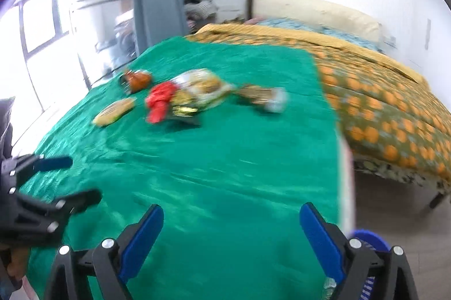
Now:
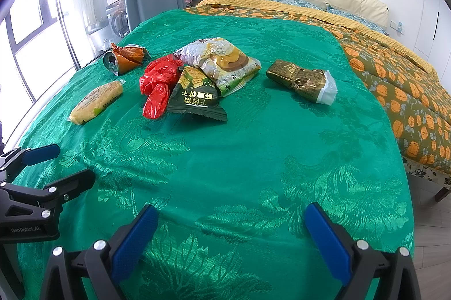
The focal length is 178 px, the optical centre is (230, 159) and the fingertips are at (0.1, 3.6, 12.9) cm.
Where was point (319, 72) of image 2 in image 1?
[272, 90]
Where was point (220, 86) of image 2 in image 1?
[200, 103]
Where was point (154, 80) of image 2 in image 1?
[156, 99]
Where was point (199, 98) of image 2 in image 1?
[186, 111]
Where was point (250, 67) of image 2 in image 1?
[224, 89]
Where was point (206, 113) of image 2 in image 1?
[189, 120]
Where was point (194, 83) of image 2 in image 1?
[183, 101]
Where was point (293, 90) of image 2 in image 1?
[255, 105]
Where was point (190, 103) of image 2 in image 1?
[180, 114]
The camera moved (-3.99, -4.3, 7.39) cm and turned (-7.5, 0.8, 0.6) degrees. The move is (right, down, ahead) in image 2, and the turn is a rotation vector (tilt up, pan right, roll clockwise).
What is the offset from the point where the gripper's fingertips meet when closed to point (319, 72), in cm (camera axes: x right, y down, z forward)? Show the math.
In image 1: (272, 90)
Lens distortion: too large to triangulate
Depth ≈ 16.4 cm
Right of the camera ≈ 10.1 cm
Down from the camera ≈ -9.9 cm
From the fingertips = (right, down, depth) - fingertips = (10.1, -9.9, 16.4) - (0.1, 3.6, 12.9) = (10.0, -13.5, 3.5) cm
Between the fingers? no
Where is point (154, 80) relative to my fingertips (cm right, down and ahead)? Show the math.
In image 1: (156, 99)
Lens distortion: too large to triangulate
Depth ≈ 15.9 cm
Right of the camera ≈ -7.9 cm
Down from the camera ≈ -8.3 cm
From the fingertips = (right, down, depth) - fingertips = (-7.9, -8.3, 15.9) - (0.1, 3.6, 12.9) = (-8.0, -11.9, 3.0) cm
Between the fingers? no
